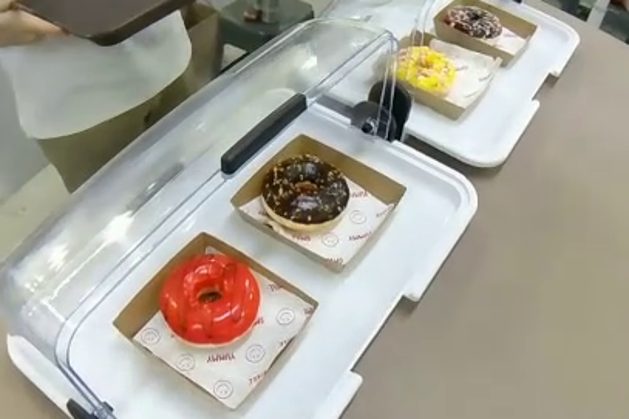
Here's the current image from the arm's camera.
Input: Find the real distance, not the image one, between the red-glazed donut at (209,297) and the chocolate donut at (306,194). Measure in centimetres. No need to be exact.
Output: Straight line: 15 centimetres.
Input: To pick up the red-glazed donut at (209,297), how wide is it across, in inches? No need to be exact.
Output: Maybe 4 inches.
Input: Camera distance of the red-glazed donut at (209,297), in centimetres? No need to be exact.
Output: 50 centimetres from the camera.
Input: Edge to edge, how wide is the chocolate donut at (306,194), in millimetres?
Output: That'd be about 89 millimetres.
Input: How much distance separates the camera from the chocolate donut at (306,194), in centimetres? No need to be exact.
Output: I'd estimate 58 centimetres.
